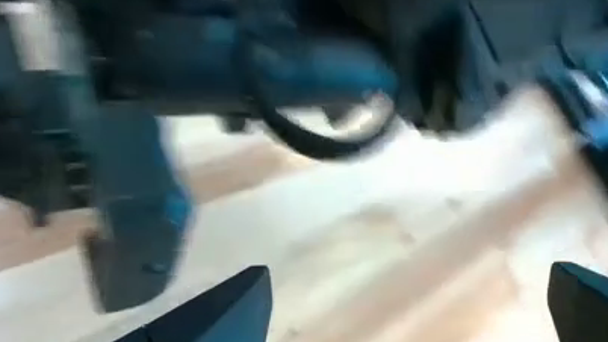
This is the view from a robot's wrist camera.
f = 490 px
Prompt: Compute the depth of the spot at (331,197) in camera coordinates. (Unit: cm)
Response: Approximately 36.8 cm.

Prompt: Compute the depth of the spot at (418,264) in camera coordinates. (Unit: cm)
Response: Approximately 38.2 cm.

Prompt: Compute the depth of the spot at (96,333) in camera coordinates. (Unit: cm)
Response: Approximately 25.1 cm.

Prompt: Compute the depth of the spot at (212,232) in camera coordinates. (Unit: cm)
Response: Approximately 30.7 cm.

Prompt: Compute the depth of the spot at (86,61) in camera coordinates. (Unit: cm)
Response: Approximately 14.4 cm.

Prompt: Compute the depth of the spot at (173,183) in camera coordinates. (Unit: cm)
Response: Approximately 12.3 cm.

